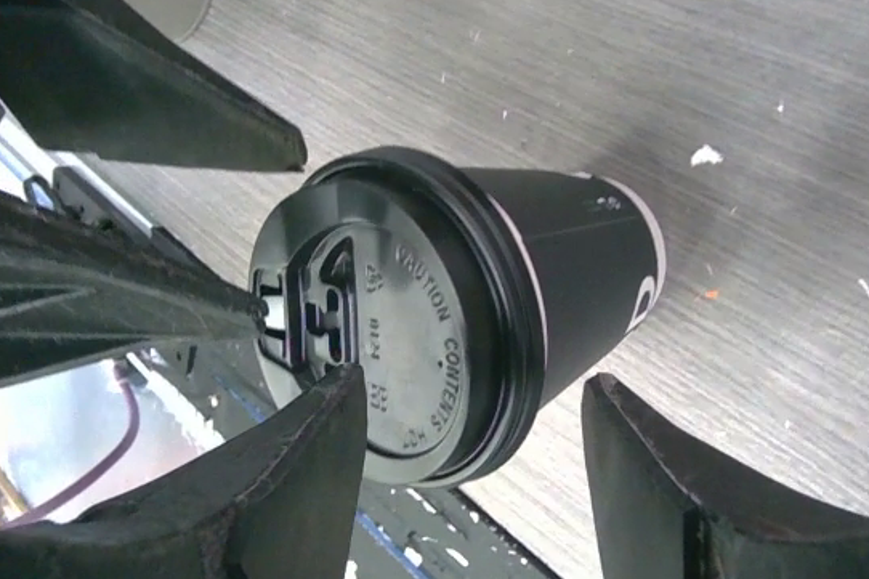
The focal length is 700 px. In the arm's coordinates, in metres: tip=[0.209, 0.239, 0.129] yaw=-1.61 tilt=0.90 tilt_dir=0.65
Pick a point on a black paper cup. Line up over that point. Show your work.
Black paper cup: pixel (446, 275)
Going straight down, the gripper lands at: (480, 376)
Offset right in the picture ≈ -0.007 m
Offset up in the picture ≈ 0.022 m
Picture right, in the arm's axes = (cos(yaw), sin(yaw)) = (cos(-1.61), sin(-1.61)) = (-0.039, -0.999)
Picture up, in the arm's axes = (-sin(yaw), cos(yaw)) = (0.999, -0.039)
Move = offset right * picture right + offset up * picture up = -0.007 * (-0.039, -0.999) + 0.022 * (0.999, -0.039) = (0.022, 0.006) m
New position = tip + move = (0.209, 0.239) + (0.022, 0.006) = (0.231, 0.245) m
Length of the move = sqrt(0.022^2 + 0.006^2) = 0.023 m
Lined up before the move (within 0.02 m)? 0.023 >= 0.02, so no
